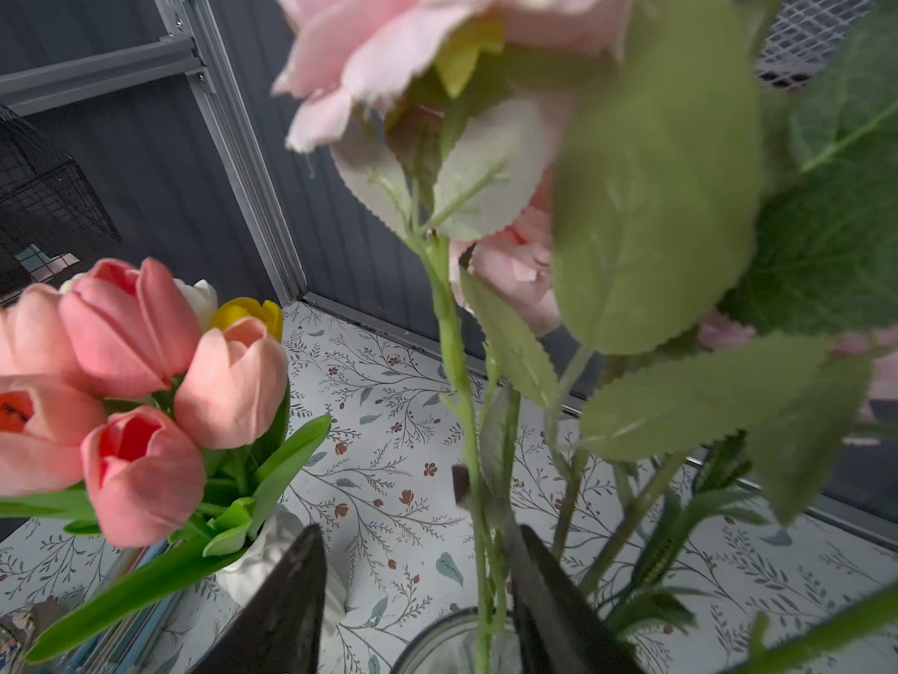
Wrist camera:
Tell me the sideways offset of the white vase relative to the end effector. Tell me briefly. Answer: 11.2 cm to the left, approximately.
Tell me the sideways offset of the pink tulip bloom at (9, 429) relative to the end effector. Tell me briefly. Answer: 11.5 cm to the left, approximately.
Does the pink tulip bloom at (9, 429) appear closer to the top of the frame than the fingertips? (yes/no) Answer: Yes.
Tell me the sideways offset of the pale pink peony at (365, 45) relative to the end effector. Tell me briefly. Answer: 1.0 cm to the left, approximately.
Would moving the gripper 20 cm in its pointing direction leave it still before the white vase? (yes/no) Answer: no
